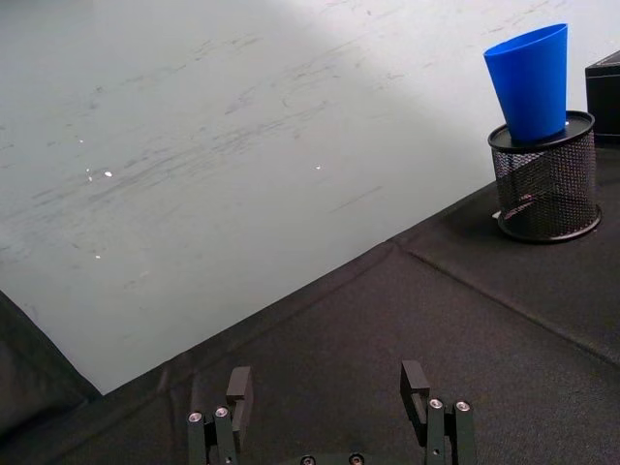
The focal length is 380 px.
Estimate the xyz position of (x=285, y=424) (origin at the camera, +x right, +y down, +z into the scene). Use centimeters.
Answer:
(-2.0, 15.0, 28.8)

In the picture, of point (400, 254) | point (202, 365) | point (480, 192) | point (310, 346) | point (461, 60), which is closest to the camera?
point (310, 346)

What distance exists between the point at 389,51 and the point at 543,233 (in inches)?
17.96

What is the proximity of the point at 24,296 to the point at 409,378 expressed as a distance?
0.686 meters

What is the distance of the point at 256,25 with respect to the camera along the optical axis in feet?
1.954

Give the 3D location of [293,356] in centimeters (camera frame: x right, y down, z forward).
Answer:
(-1.7, 12.0, 35.0)

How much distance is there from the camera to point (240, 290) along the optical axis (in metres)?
0.730

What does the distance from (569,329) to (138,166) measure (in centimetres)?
59.6

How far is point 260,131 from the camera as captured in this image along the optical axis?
64.7 cm

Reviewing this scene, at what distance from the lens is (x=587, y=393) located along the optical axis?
0.225 m

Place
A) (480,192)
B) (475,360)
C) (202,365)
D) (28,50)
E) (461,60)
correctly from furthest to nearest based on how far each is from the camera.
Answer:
(461,60), (28,50), (480,192), (202,365), (475,360)

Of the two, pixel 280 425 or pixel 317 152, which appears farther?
pixel 317 152

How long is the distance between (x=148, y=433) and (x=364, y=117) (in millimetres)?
578

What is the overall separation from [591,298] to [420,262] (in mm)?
154

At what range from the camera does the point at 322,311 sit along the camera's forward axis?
1.290 feet

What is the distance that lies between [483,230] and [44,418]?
0.538m

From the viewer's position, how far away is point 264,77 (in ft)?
2.045

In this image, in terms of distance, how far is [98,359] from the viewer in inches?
27.11

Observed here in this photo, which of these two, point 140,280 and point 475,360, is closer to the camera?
point 475,360

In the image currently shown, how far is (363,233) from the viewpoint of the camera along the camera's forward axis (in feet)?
2.539

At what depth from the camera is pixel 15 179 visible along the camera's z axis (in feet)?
1.848

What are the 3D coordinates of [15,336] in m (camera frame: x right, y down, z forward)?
(-0.357, 0.133, 0.455)

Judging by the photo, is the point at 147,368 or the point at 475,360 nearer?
the point at 475,360
